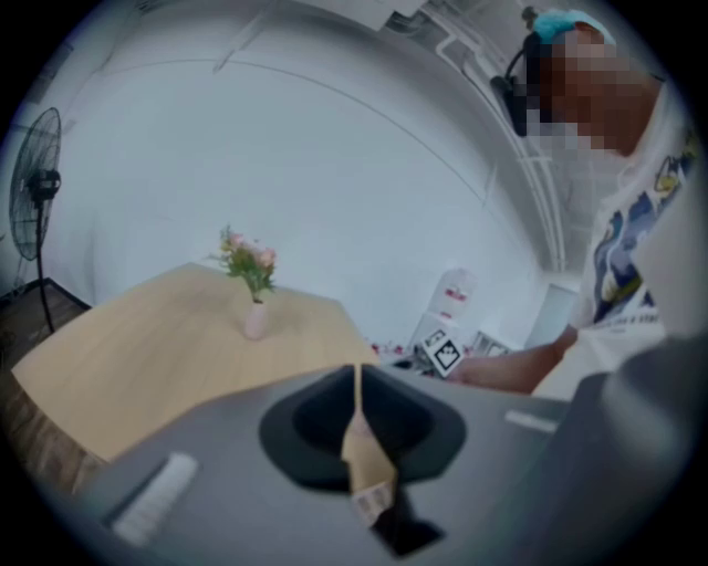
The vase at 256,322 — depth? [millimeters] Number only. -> 447
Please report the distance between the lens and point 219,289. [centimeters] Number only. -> 64.6
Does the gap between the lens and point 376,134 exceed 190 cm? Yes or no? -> no
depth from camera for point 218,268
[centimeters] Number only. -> 82.6
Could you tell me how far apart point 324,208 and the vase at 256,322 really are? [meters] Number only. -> 0.780
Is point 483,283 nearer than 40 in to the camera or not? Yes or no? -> no
